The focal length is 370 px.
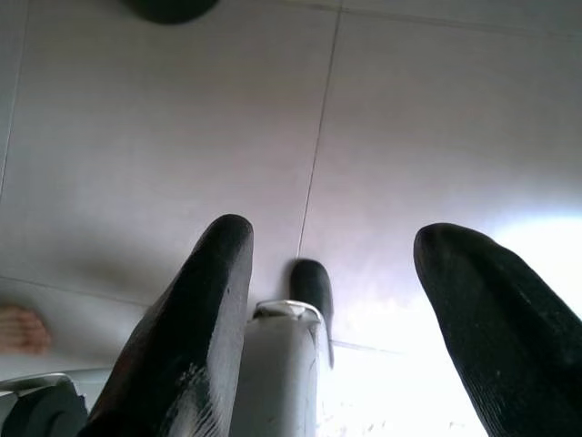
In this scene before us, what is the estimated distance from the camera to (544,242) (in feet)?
2.087

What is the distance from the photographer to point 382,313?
0.661 metres

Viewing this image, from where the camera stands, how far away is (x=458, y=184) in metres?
0.640

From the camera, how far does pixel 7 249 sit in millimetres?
685

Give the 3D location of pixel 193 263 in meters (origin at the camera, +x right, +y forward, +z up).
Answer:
(-0.020, 0.075, -0.010)

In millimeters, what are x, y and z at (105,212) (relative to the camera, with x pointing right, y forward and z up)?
(-345, 672, 4)

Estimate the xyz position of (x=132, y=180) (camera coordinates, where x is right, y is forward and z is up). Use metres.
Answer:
(-0.294, 0.670, 0.062)

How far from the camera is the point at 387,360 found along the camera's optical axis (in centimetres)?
66.5

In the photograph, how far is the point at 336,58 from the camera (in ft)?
2.102

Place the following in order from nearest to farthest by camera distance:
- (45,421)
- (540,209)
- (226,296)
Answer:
(226,296) → (45,421) → (540,209)

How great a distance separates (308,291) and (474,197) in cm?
33.5

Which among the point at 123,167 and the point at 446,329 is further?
the point at 123,167

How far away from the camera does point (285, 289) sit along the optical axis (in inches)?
25.81

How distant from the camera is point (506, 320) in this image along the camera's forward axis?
0.209 ft

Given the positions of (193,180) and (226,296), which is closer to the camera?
(226,296)

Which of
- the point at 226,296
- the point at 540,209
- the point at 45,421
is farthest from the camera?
the point at 540,209

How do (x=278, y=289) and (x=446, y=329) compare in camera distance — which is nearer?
(x=446, y=329)

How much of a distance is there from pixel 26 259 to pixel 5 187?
0.147m

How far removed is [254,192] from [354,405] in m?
0.435

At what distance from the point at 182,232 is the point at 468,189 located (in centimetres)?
51.6

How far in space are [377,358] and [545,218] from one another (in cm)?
38.5

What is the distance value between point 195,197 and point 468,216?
0.489 meters

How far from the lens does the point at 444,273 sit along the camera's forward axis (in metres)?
0.086
